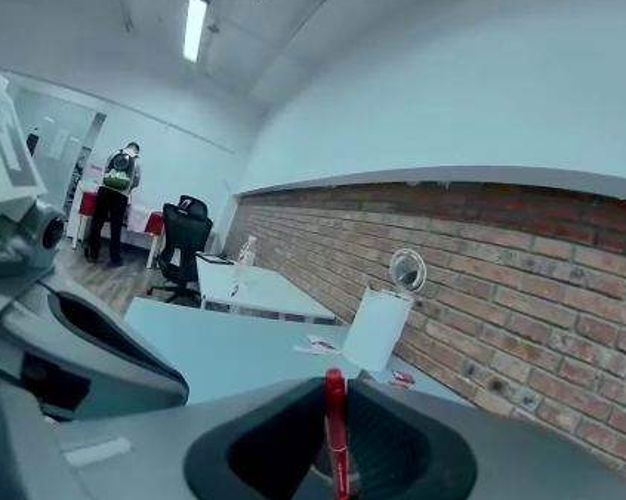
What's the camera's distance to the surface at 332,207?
Around 1.308 meters
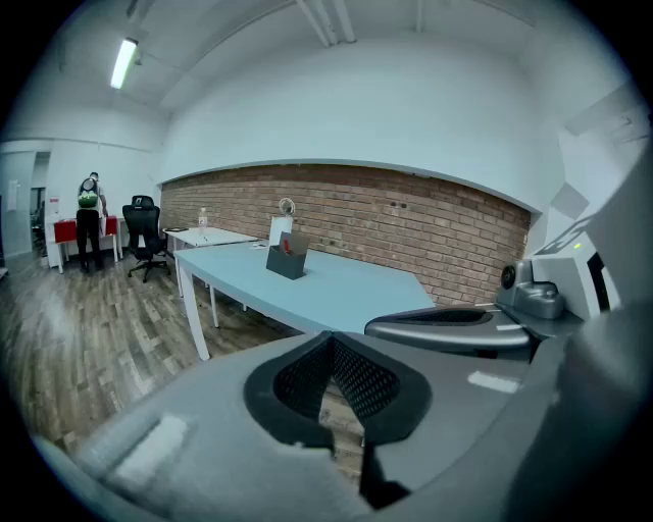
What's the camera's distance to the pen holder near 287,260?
Around 0.562 meters
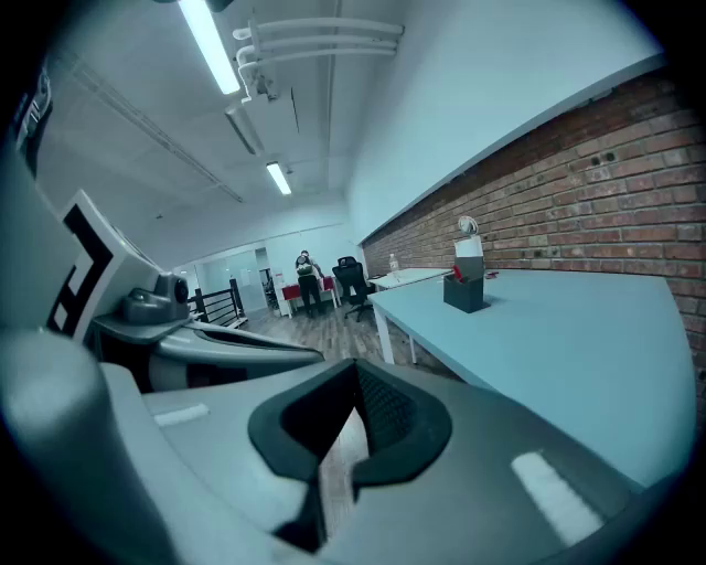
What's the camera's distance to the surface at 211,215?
Around 3.635 meters
